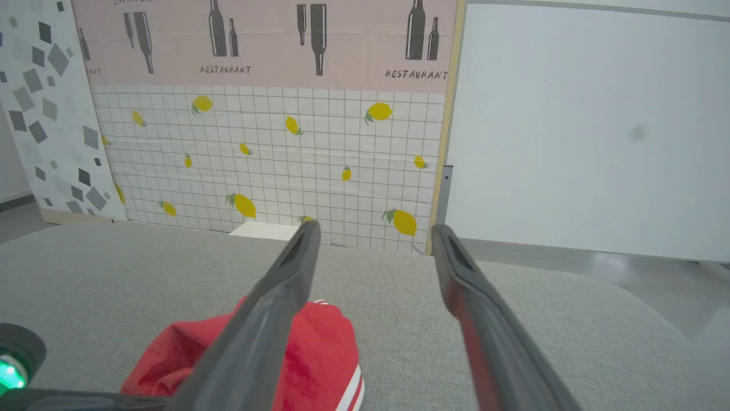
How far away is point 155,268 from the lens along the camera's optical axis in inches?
15.32

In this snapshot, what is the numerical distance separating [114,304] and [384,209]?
745 millimetres

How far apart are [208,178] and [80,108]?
569mm

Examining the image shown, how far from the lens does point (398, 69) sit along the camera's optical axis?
0.807 meters

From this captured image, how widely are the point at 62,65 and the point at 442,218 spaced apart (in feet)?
5.024

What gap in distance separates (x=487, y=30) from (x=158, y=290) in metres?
1.065

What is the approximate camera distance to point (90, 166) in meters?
1.108

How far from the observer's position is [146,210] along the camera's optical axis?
1.141 metres

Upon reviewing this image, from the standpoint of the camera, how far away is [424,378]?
0.252 m

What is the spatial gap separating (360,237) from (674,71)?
113.9 centimetres

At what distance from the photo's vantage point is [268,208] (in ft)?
3.407

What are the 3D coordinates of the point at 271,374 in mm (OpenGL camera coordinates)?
(-23, -42, -68)

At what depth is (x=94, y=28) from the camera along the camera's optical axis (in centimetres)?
89.8

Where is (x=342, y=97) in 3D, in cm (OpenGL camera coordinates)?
(-6.8, 32.5, -85.9)

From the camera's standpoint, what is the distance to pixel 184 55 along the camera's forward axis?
885 millimetres

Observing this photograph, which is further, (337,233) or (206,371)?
(337,233)

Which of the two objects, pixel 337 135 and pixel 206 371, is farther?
pixel 337 135

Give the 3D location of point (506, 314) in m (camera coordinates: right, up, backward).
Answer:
(0.035, -0.028, -0.070)

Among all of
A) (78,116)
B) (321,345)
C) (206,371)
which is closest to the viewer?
(206,371)

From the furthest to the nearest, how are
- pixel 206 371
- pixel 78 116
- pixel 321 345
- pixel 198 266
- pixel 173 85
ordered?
pixel 78 116
pixel 173 85
pixel 198 266
pixel 321 345
pixel 206 371

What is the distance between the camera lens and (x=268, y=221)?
1059 mm

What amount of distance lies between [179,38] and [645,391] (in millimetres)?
1265

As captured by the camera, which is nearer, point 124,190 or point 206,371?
point 206,371
